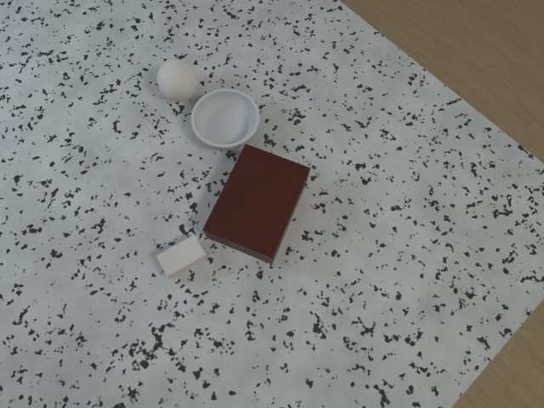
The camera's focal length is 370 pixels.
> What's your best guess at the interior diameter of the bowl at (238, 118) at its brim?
About 0.085 m
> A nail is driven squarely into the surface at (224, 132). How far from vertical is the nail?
About 0 deg
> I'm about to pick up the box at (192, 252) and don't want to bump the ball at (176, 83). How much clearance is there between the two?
About 0.198 m
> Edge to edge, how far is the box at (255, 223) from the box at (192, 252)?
About 0.011 m
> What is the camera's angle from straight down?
About 21 deg
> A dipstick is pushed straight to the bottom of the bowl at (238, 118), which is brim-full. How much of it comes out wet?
About 0.023 m
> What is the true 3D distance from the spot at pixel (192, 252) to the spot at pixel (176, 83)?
About 0.230 m
